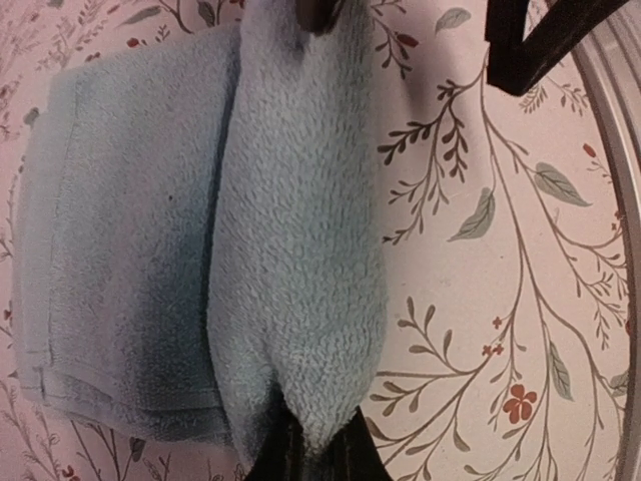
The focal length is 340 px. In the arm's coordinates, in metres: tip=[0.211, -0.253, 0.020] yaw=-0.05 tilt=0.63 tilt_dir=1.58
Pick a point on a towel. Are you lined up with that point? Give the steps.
Towel: pixel (114, 222)
Spot straight below the gripper: (318, 408)
Offset right in the picture ≈ -0.081 m
Offset up in the picture ≈ 0.061 m
Picture right, in the arm's axes = (cos(yaw), sin(yaw)) = (cos(-0.05), sin(-0.05)) = (0.999, -0.050)
Picture up, in the arm's axes = (-sin(yaw), cos(yaw)) = (0.050, 0.999)
Move = offset right × picture right + offset up × picture up = -0.081 × (0.999, -0.050) + 0.061 × (0.050, 0.999) = (-0.078, 0.065) m
Goal = tip + move = (0.211, -0.253) + (-0.078, 0.065) = (0.133, -0.188) m
Distance to move = √((-0.078)² + 0.065²) = 0.102 m
Lined up (within 0.02 m)? 0.102 ≥ 0.02, so no
